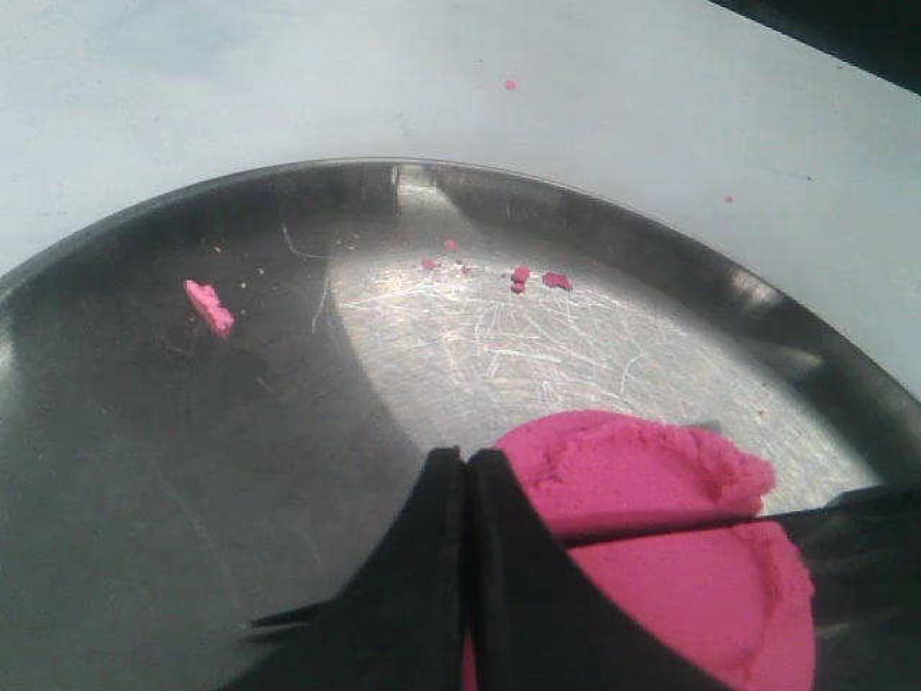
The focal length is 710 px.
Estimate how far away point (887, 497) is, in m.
0.19
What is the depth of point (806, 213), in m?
0.31
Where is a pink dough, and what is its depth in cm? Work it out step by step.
Position in the image: (203, 295)
Endpoints: (191, 279), (229, 333)
Size in pixels = √((229 - 191)² + (333 - 279)²) = 66 px
Real size ≈ 1.6 cm
Distance from the camera = focal length × real size / size in pixels = 710 × 1.6 / 66 = 17.2 cm
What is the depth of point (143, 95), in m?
0.22
